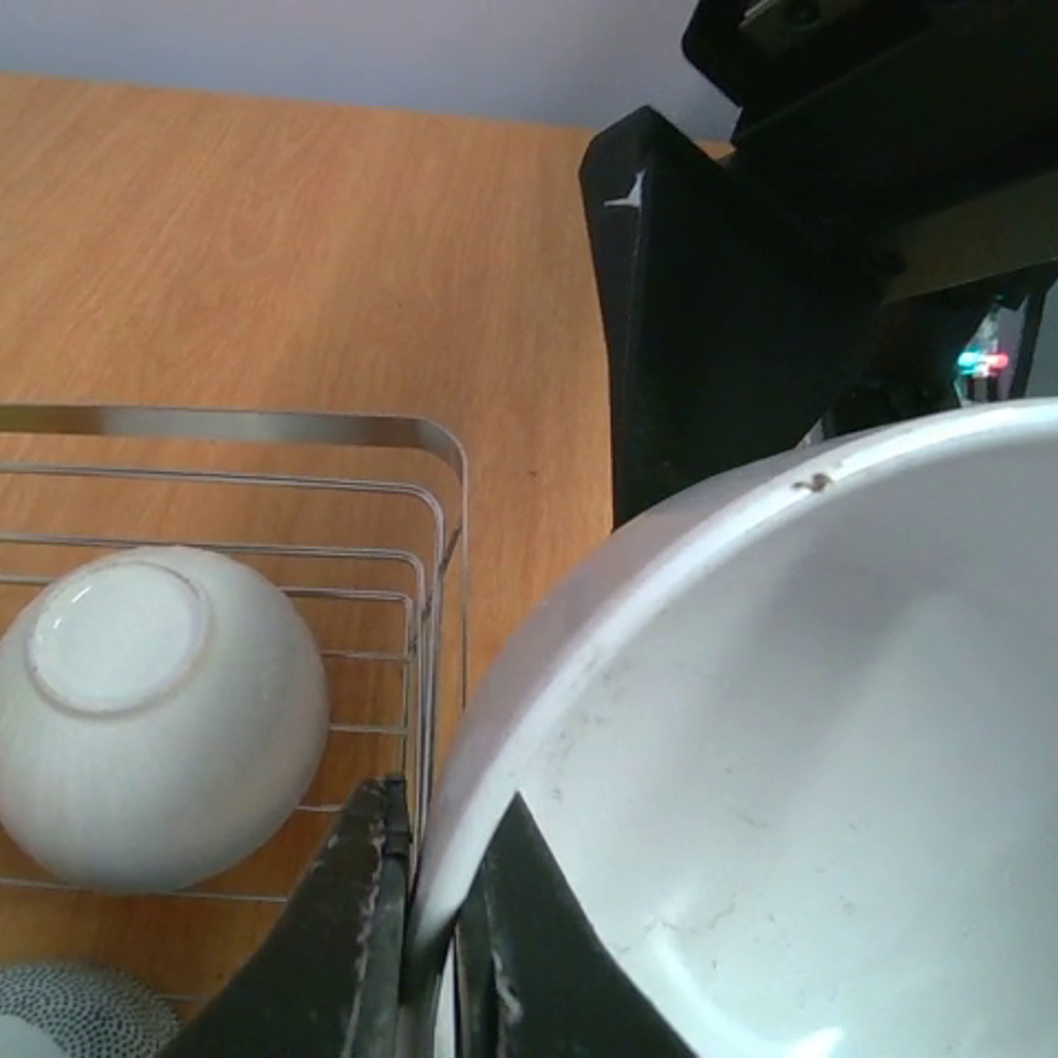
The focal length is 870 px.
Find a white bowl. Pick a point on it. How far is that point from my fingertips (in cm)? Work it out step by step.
Where the fingertips would meet: at (432, 828), depth ≈ 9.5 cm
White bowl: at (153, 717), depth ≈ 25.0 cm
Ahead = object depth - fingertip depth = 25.0 - 9.5 = 15.5 cm
Right of the fingertips ≈ -8.0 cm
Down from the fingertips ≈ 2.3 cm
Distance = sqrt(ahead^2 + right^2 + down^2) = sqrt(15.5^2 + (-8.0)^2 + 2.3^2) = 17.6 cm
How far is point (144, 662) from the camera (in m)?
0.26
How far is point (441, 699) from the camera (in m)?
0.35
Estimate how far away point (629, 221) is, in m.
0.15
